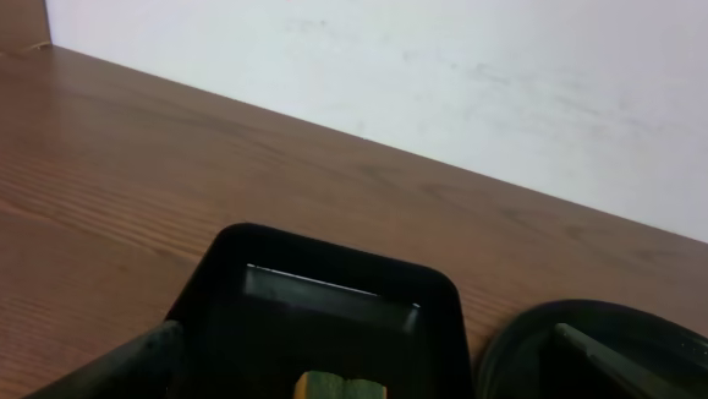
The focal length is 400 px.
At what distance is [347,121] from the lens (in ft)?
1.99

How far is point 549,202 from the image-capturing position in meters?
0.58

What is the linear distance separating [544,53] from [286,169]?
37.0 centimetres

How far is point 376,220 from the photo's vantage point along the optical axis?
0.44 m

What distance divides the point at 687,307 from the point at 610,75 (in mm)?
303

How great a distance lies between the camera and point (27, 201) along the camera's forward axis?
1.111 feet

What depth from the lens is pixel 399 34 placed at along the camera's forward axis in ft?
1.76

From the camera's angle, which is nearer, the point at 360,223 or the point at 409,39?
the point at 360,223

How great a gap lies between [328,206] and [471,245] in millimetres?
166

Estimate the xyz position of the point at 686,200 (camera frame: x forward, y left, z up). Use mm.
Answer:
(579, -503, -1)

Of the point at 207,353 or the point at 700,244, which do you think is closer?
the point at 207,353

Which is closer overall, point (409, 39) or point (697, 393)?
point (697, 393)

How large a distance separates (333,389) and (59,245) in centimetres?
24.1

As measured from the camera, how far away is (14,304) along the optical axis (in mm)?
259

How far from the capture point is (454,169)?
0.60 metres

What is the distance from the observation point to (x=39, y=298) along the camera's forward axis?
26.7cm

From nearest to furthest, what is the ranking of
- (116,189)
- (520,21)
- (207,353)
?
(207,353), (116,189), (520,21)

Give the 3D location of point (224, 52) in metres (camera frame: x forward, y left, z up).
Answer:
(0.586, 0.189, 0.215)

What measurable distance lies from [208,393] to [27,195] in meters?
0.25

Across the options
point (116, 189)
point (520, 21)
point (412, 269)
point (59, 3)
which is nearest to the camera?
point (412, 269)

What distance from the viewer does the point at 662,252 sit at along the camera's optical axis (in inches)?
21.30

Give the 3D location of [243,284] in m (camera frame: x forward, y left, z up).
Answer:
(0.312, 0.086, -0.066)

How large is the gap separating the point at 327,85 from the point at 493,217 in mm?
300
